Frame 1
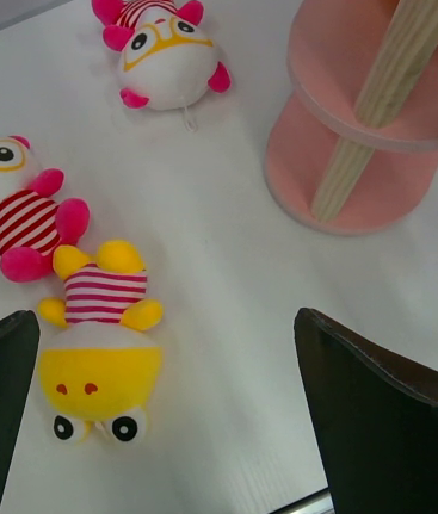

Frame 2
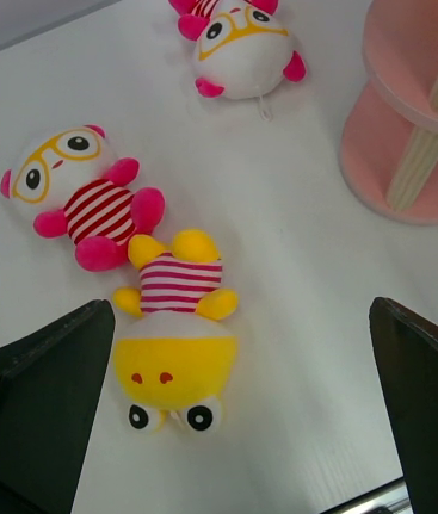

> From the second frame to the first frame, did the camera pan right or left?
right
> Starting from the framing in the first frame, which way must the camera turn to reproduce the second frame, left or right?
left
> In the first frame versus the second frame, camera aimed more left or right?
right
